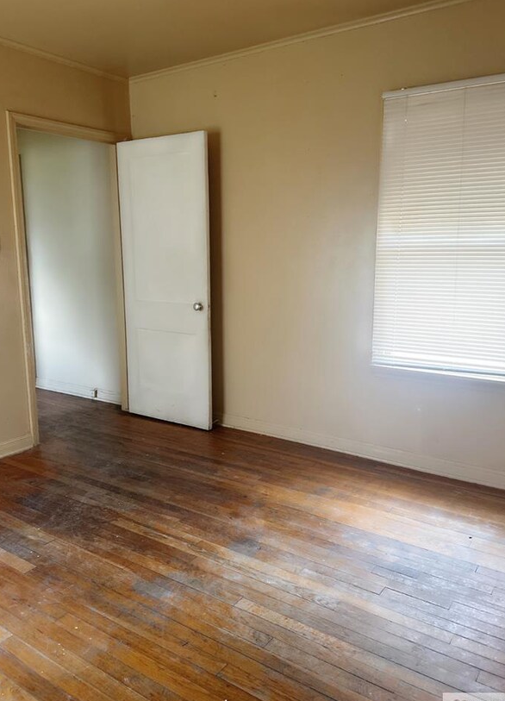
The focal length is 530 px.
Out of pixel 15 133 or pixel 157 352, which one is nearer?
pixel 15 133

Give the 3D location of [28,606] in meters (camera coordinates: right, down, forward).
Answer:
(-0.86, 0.99, 2.04)

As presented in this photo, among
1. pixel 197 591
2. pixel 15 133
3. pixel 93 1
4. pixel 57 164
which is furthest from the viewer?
pixel 57 164

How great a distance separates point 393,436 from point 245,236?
5.59ft

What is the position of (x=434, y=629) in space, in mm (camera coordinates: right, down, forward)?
(662, 1014, 1909)

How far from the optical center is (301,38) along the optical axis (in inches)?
129

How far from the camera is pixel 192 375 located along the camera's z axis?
13.0 ft

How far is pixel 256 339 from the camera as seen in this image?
383cm

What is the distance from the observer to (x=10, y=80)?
10.9 ft

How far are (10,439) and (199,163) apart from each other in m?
2.27

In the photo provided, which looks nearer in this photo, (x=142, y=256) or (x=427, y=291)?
(x=427, y=291)

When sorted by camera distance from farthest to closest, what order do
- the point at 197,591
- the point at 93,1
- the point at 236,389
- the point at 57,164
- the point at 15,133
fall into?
the point at 57,164
the point at 236,389
the point at 15,133
the point at 93,1
the point at 197,591

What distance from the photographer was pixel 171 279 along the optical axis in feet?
12.9

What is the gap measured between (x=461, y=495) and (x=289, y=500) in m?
0.97

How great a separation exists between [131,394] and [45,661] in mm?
2712

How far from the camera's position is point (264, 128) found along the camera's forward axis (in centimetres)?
354

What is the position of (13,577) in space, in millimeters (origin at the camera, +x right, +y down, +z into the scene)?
(-1005, 953, 2223)

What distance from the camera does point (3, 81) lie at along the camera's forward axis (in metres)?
3.29

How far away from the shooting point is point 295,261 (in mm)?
3552

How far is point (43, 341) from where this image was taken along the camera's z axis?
5209 millimetres

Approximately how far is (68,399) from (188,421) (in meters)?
1.46

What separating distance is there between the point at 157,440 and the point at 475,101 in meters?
2.90

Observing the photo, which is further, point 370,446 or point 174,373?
point 174,373
